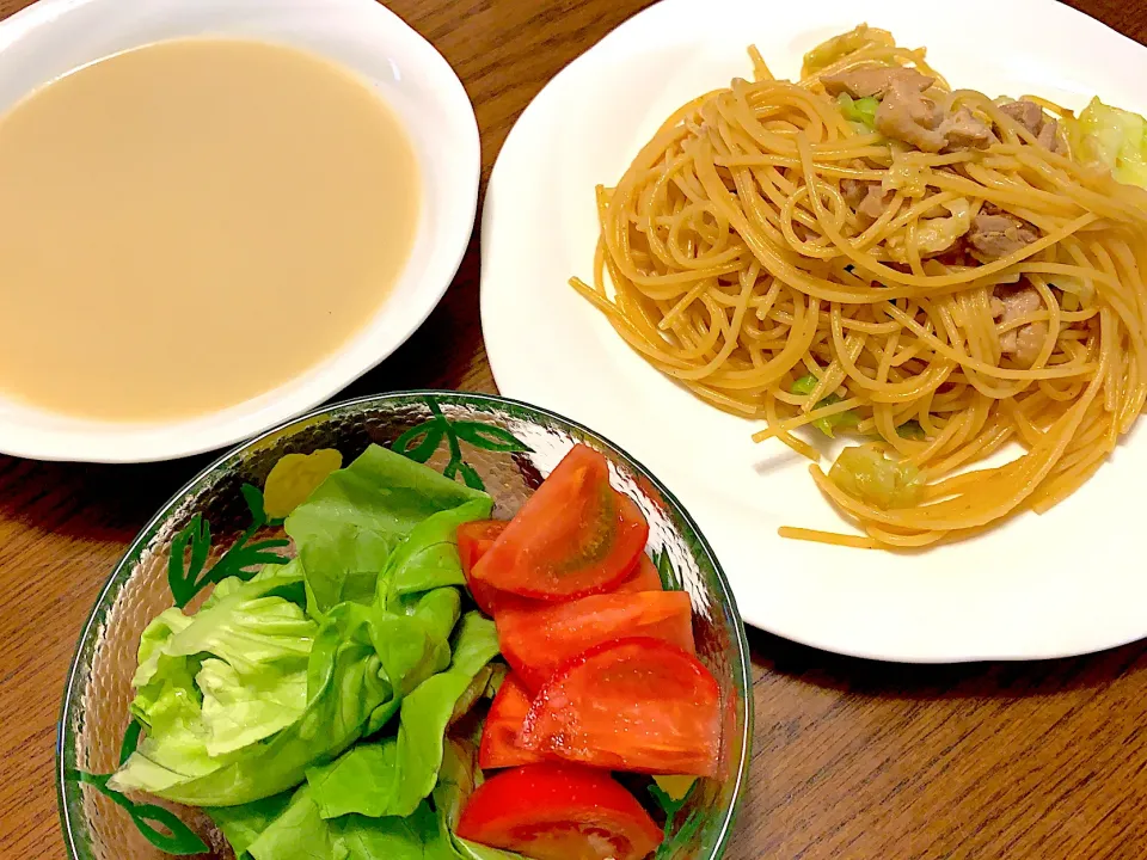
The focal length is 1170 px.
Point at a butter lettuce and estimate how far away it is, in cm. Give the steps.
Pixel: (313, 646)
Edge pixels: (152, 793), (485, 496)
Size in the image = √((485 − 152)² + (793 − 496)²) = 446 px
Real size ≈ 11.2 cm
Distance from the camera = focal length × real size ÷ size in the image = 1170 × 11.2 ÷ 446 = 29.4 cm
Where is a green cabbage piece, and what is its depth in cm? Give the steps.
Pixel: (876, 478)
Edge pixels: (833, 464), (920, 492)
Size in the image = √((920 − 833)² + (492 − 464)²) = 91 px
Real size ≈ 3.2 cm
Distance from the camera = focal length × real size ÷ size in the image = 1170 × 3.2 ÷ 91 = 41.1 cm
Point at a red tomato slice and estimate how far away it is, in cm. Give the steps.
Pixel: (630, 711)
Edge pixels: (529, 708), (718, 713)
Size in the image = √((718 − 529)² + (713 − 708)²) = 189 px
Real size ≈ 4.6 cm
Distance from the camera = focal length × real size ÷ size in the image = 1170 × 4.6 ÷ 189 = 28.5 cm
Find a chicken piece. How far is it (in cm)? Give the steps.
Pixel: (875, 80)
Edge pixels: (821, 83), (934, 78)
Size in the image = √((934 − 821)² + (83 − 78)²) = 113 px
Real size ≈ 4.2 cm
Distance from the camera = focal length × real size ÷ size in the image = 1170 × 4.2 ÷ 113 = 43.5 cm
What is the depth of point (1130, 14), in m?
0.523
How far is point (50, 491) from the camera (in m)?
0.405
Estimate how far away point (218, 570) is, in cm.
32.7
